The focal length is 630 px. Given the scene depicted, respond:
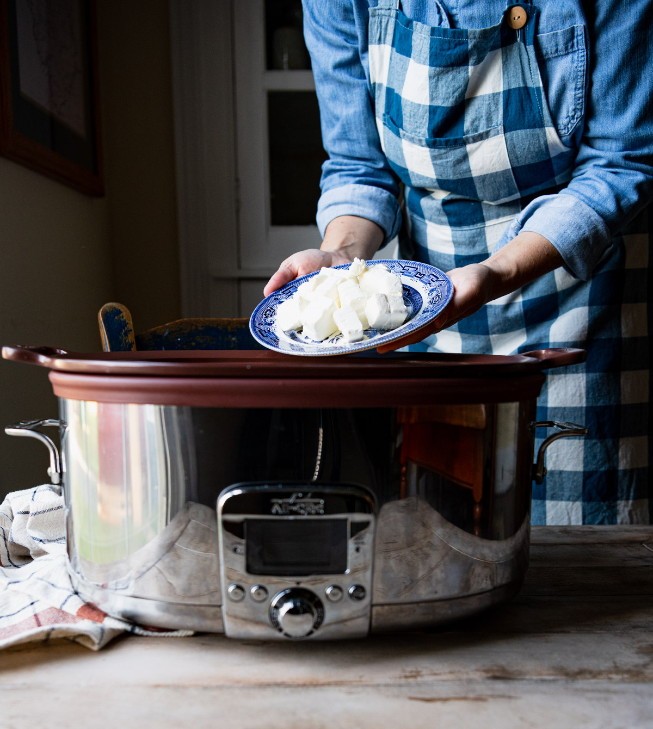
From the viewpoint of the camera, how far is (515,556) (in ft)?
1.65

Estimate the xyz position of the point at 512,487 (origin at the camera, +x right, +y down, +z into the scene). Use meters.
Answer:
(0.15, 0.10, 0.49)

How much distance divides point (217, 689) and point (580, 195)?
0.71m

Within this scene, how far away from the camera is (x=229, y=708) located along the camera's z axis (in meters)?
0.40

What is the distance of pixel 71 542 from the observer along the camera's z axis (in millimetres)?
501

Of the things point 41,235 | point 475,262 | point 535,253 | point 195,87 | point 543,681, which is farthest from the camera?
point 195,87

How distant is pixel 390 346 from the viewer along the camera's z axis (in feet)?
2.11

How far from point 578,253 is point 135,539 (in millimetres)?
630

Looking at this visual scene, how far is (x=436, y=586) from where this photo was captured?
46 centimetres

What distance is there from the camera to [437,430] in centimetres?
45

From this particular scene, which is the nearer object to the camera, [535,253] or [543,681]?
[543,681]

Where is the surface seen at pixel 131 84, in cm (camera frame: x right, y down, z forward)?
(-58, -83, 186)

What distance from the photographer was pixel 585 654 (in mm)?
463

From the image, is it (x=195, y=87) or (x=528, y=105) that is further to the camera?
(x=195, y=87)

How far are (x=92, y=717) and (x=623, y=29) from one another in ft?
3.12

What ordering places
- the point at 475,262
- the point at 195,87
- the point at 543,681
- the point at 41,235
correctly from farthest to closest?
1. the point at 195,87
2. the point at 41,235
3. the point at 475,262
4. the point at 543,681

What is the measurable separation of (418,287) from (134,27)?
62.9 inches

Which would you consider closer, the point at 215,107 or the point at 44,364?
the point at 44,364

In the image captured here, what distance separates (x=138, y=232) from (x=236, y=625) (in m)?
1.66

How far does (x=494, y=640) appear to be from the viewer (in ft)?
1.60

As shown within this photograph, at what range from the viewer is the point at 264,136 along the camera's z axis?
76.0 inches

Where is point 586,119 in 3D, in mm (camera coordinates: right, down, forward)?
(362, -341, 871)

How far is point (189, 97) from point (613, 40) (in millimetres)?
1345
